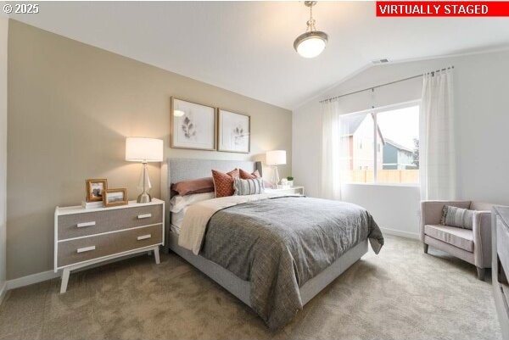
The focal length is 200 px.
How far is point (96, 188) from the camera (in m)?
2.060
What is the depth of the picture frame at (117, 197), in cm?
209.4
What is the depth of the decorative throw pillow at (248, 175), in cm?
315.6
